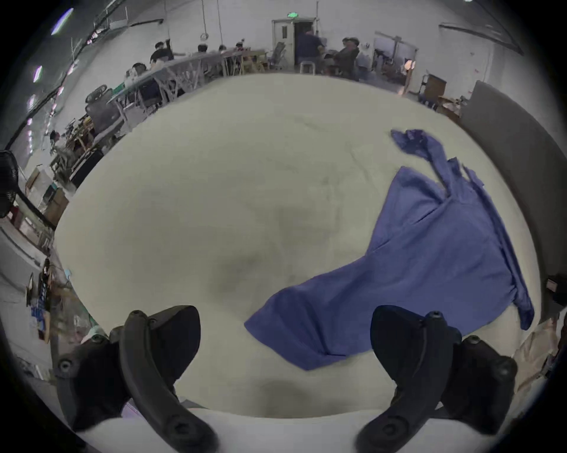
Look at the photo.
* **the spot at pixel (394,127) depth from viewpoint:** 39.1 cm.
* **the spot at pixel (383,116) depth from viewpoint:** 43.3 cm.
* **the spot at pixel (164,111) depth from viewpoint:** 55.1 cm.
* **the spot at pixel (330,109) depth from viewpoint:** 41.7 cm.
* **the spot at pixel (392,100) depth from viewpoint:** 61.1 cm.
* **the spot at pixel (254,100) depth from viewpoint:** 47.3 cm.
